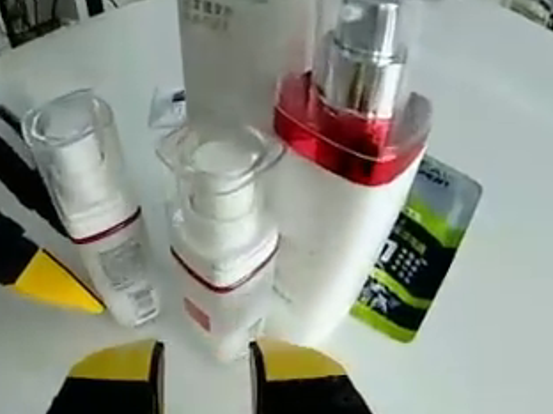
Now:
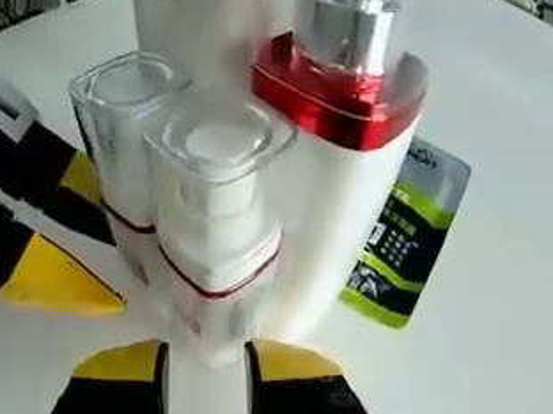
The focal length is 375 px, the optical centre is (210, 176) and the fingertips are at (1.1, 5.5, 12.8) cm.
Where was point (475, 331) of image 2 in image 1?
[480, 343]
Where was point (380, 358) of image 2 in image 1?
[388, 368]
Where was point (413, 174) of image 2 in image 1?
[426, 193]
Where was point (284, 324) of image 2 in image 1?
[294, 332]
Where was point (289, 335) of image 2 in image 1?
[298, 339]
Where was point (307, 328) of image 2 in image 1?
[318, 337]
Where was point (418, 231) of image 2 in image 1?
[428, 249]
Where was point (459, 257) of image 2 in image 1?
[469, 272]
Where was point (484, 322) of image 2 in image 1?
[489, 335]
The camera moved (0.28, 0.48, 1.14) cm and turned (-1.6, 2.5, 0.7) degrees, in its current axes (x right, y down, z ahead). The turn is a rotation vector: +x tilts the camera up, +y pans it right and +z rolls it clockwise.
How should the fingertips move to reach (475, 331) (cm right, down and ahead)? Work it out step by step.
Same point in image 1: (480, 343)
Lens distortion: too large to triangulate
Depth by eye ≈ 14.7 cm
Right of the camera ≈ 13.9 cm
Down from the camera ≈ 8.1 cm
Offset = (right, down, depth) - fingertips = (13.9, 8.1, 14.7) - (1.1, 5.5, 12.8) = (12.8, 2.6, 1.9) cm
Between the fingers? no
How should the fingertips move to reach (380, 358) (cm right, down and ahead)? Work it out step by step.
Same point in image 1: (388, 368)
Lens distortion: too large to triangulate
Depth by eye ≈ 14.7 cm
Right of the camera ≈ 7.9 cm
Down from the camera ≈ 8.5 cm
Offset = (right, down, depth) - fingertips = (7.9, 8.5, 14.7) - (1.1, 5.5, 12.8) = (6.8, 3.0, 1.9) cm
Between the fingers? no
